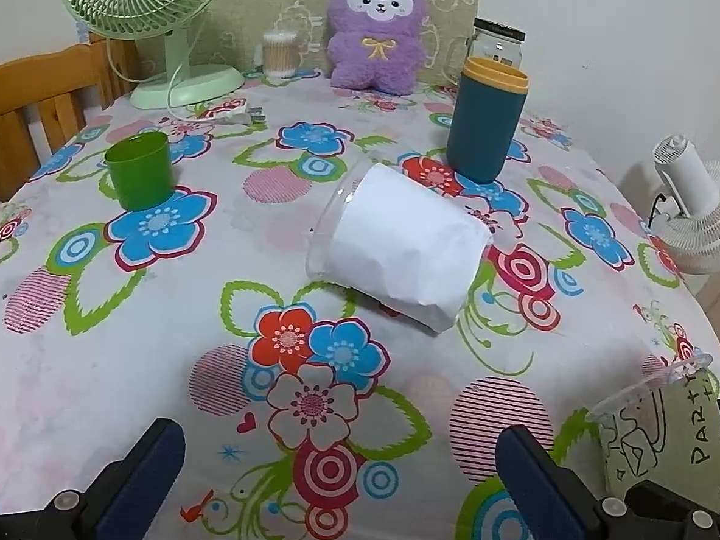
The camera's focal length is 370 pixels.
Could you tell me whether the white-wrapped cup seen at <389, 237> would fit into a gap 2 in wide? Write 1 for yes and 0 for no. 0
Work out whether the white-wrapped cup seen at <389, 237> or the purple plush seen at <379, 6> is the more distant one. the purple plush
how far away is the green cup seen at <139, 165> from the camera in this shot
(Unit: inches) roughly 8.9 in
